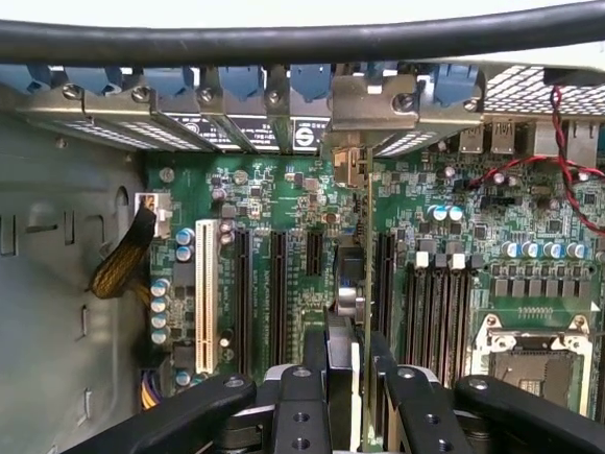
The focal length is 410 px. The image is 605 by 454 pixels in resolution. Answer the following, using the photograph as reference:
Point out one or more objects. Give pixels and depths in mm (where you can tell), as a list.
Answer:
- CPU socket (534, 345): 245 mm
- motherboard (283, 190): 239 mm
- gpu (347, 288)

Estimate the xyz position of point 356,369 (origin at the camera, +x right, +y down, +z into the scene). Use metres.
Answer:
(0.016, 0.044, 0.124)

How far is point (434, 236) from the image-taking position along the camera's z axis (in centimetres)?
24.1

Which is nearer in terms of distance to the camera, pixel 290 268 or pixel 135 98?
pixel 135 98

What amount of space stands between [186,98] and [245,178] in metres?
0.111

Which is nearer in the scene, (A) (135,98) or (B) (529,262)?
(A) (135,98)

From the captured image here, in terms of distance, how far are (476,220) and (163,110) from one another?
18.7 cm

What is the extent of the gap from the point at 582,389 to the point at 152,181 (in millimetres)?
291

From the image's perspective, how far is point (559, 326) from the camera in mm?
246

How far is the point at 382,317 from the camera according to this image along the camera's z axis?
236 mm

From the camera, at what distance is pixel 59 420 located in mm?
166

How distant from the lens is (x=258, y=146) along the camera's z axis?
0.213 m

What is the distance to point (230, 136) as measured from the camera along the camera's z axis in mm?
174

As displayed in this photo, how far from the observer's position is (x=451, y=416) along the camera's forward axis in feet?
0.281

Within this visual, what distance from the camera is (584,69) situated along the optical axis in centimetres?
8.7

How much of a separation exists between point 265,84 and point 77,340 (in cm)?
13.9

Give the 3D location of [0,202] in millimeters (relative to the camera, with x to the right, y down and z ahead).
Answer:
(-95, -8, 130)

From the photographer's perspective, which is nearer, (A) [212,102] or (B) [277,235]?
(A) [212,102]
